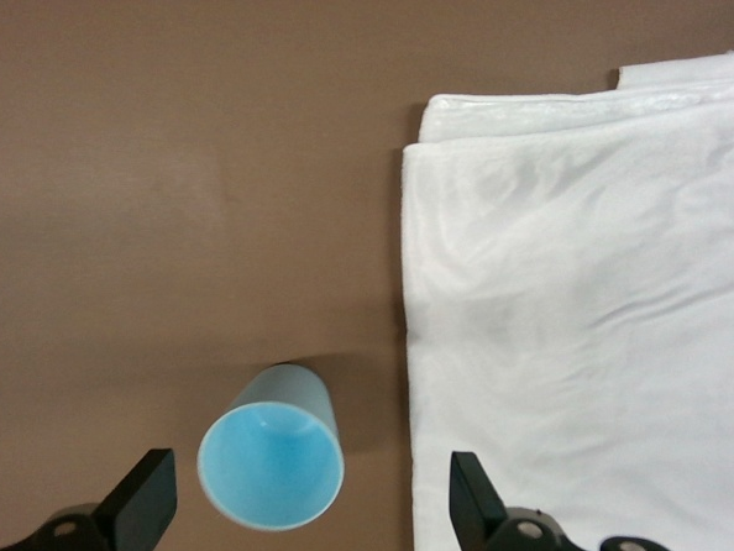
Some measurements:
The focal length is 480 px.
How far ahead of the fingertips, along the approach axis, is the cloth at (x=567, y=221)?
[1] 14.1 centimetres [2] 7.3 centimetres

1

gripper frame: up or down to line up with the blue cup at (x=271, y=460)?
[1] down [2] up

1

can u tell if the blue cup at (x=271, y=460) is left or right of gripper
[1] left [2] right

1

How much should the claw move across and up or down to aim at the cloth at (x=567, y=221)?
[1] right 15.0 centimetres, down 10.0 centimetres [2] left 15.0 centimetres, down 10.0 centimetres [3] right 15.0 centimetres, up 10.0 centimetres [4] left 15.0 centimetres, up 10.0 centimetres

3

